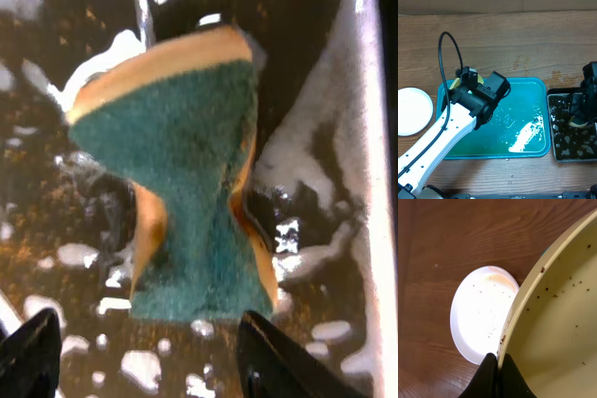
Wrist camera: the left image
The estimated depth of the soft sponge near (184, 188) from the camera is 11 cm.
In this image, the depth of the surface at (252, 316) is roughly 9 cm.
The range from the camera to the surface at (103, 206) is 14 cm.
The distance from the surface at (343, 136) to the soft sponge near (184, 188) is 6 cm.
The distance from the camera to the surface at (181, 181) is 10 cm.
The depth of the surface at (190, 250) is 12 cm.
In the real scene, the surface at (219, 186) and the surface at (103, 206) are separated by 5 cm, point to point.
